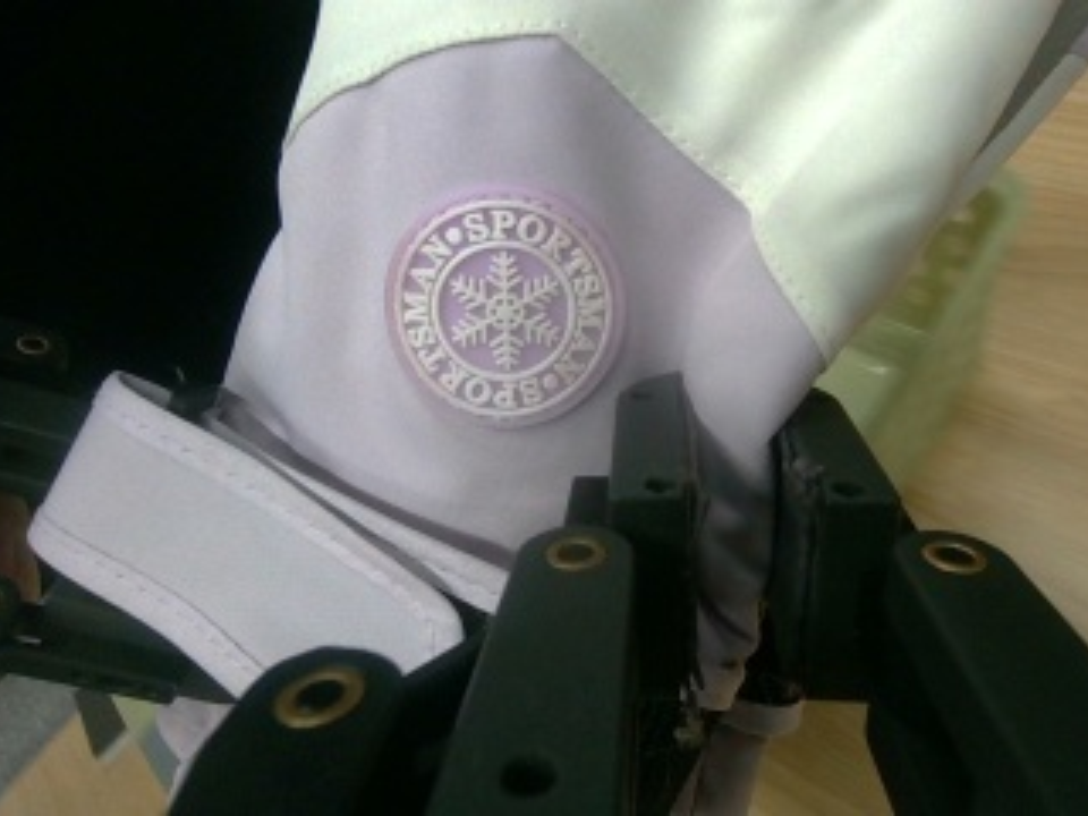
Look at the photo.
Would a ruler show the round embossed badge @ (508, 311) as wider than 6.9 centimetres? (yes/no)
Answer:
No.
